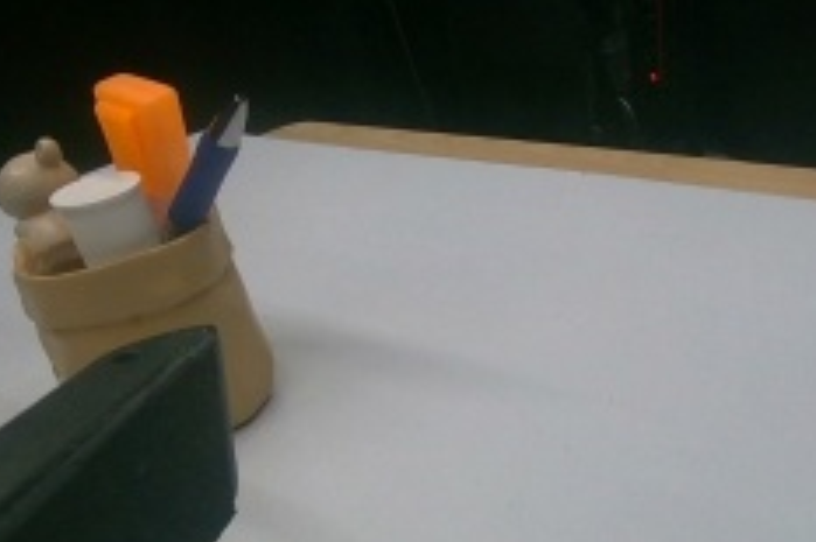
Input: How much jaw opening does the orange marker at (x=138, y=113) require?
(1) 0.4 inches
(2) 0.9 inches
Output: 2
Input: Could you tell me how long the orange marker at (x=138, y=113) is in the real world?
(1) 1.7 inches
(2) 1.0 inches
Output: 1
Input: Depth reading at the pen pot at (x=166, y=291)?
(1) 2.1 inches
(2) 20.7 inches
(3) 4.5 inches
(4) 9.6 inches
Output: 4
